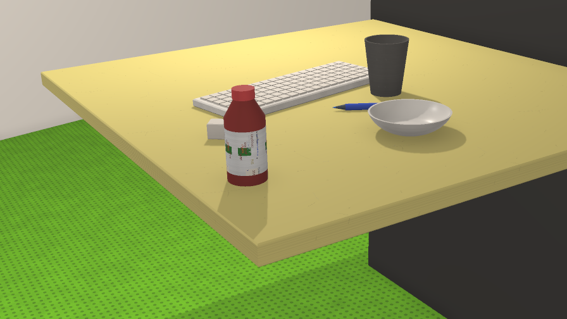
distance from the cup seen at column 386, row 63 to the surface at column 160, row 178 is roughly 0.47 metres
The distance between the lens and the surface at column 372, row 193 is 0.97 metres.
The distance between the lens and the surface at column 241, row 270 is 2.27 metres.
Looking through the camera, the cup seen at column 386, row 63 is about 1.32 metres away.
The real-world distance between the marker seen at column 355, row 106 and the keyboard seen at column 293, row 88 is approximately 0.14 metres.
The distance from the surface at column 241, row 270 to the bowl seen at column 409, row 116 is 1.17 metres.
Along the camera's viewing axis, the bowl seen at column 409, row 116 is 1.22 metres out.
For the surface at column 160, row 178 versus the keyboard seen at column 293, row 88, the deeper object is the keyboard seen at column 293, row 88.
